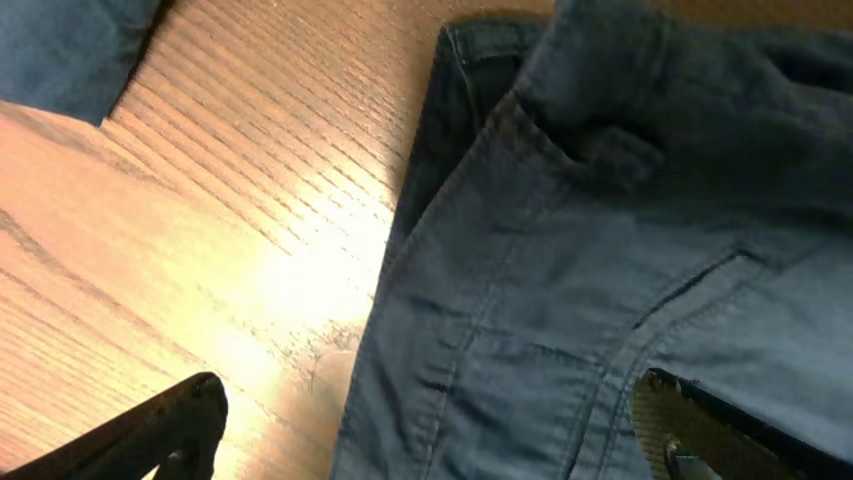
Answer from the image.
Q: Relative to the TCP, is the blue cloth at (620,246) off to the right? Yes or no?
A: Yes
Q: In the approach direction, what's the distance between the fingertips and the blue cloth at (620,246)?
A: About 0.081m
